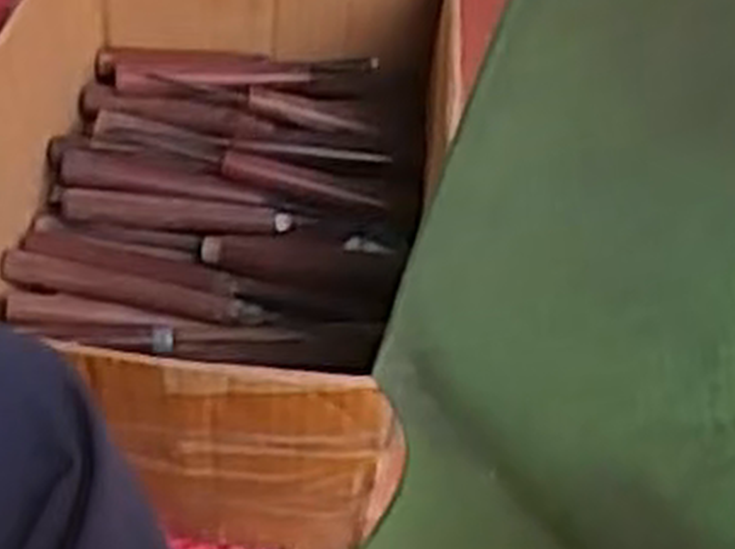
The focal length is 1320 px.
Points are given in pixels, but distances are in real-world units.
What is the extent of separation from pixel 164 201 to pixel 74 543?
326 mm

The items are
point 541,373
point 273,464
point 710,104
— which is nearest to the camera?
point 710,104

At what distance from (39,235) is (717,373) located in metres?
0.540

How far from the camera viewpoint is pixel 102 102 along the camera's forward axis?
78.7cm

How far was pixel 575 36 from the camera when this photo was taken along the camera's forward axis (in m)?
0.245

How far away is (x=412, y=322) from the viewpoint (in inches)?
12.16

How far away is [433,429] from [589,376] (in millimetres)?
57

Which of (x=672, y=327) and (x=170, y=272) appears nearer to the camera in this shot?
(x=672, y=327)

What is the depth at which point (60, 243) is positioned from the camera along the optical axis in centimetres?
72.7

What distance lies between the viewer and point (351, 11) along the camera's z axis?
31.20 inches

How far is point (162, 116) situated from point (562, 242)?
1.769 ft

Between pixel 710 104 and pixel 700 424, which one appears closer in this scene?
pixel 710 104

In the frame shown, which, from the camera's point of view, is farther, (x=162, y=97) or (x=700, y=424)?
(x=162, y=97)

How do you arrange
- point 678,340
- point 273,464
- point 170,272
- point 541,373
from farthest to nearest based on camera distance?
1. point 170,272
2. point 273,464
3. point 541,373
4. point 678,340

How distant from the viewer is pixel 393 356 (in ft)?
1.044

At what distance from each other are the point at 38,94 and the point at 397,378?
47.4 cm

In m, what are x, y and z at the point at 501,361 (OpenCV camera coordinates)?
(0.030, 0.019, 0.298)

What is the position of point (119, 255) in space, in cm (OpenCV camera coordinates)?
(-13.6, -1.0, 72.1)

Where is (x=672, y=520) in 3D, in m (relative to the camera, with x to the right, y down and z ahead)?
(0.063, 0.051, 0.278)

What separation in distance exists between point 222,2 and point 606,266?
0.581 meters

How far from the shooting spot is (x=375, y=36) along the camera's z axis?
79.8cm

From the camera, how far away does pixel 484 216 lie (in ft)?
0.930

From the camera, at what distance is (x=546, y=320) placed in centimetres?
28.3
